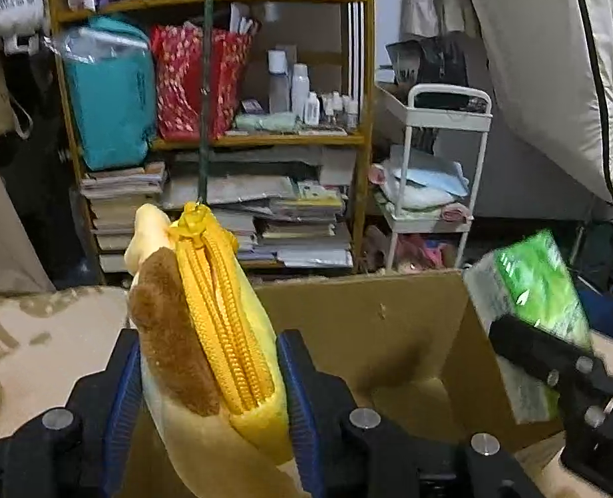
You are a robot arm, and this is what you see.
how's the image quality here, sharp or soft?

It's a bit soft and grainy, with fine details smeared.

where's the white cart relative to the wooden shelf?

The white cart is next to the shelf, on its right.

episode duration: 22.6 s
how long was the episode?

22.6 s

So how far away from us is the open brown cardboard box at x=383, y=334 in this picture (m)? A rough figure will do.

0.29 meters or so.

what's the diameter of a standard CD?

12 cm

Report the point-to-point distance between the spot at pixel x=292, y=44 and the open brown cardboard box at x=383, y=334. (Unit: m) A rough figure will do.

It's about 0.95 meters.

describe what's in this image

A robot gripper holds a plush hot-dog-like toy with a yellow zipper over an open cardboard box, with a cluttered shelf and a white cart in the background.

Find the distance between the spot at pixel x=478, y=217 and the spot at pixel x=207, y=365. (Unit: m) A rough figure will do.

About 1.46 meters, straight-line.

